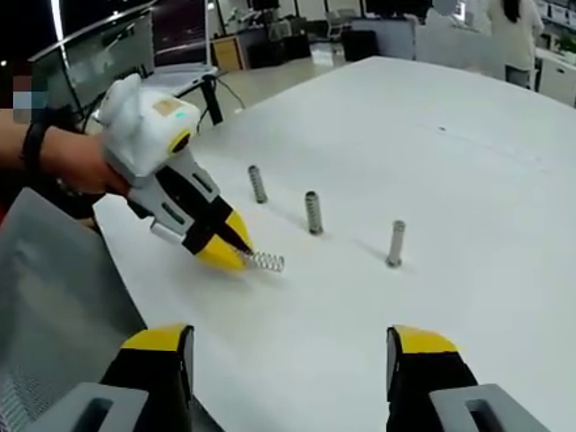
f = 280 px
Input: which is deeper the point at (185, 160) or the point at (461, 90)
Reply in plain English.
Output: As for the point at (185, 160) and the point at (461, 90), the farther away is the point at (461, 90).
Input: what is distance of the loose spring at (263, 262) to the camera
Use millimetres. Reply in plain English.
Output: The loose spring at (263, 262) appears at a camera distance of 274 millimeters.
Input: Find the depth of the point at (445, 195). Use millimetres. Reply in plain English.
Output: From the viewpoint of this photo, the point at (445, 195) is 340 millimeters away.
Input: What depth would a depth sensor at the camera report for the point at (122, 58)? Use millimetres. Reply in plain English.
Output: The distance from the camera to the point at (122, 58) is 4328 millimeters.
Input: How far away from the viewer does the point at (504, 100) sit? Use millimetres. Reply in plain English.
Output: The camera is separated from the point at (504, 100) by 568 millimeters.
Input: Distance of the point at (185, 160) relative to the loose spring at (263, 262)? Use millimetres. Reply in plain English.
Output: The loose spring at (263, 262) and the point at (185, 160) are 129 millimeters apart.
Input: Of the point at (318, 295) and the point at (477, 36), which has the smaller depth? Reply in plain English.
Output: Between the point at (477, 36) and the point at (318, 295), the nearer to the camera turns out to be the point at (318, 295).
